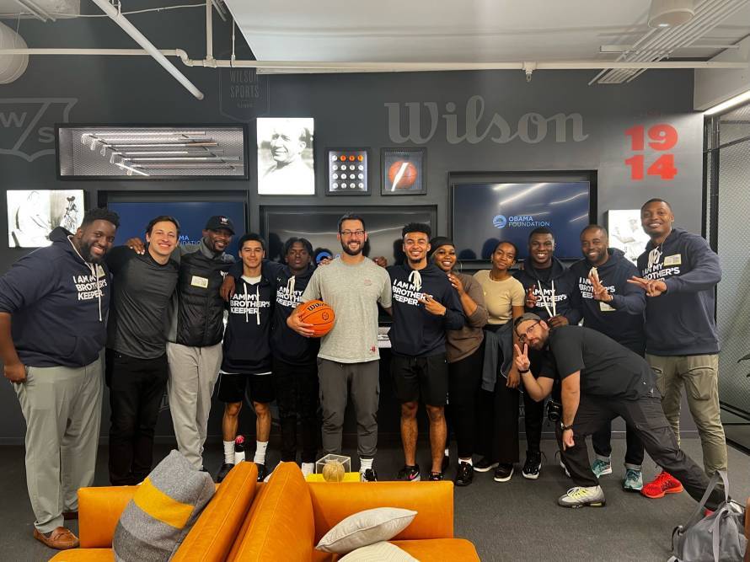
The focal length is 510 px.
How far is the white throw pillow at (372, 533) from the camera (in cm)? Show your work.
Opposite edges: (316, 545), (416, 514)
Actual size ≈ 36.7 cm
Apparent size = √((416 − 316)² + (545 − 514)²) = 105 px
Distance from the camera = focal length × actual size ÷ apparent size = 510 × 36.7 ÷ 105 = 178.3 cm
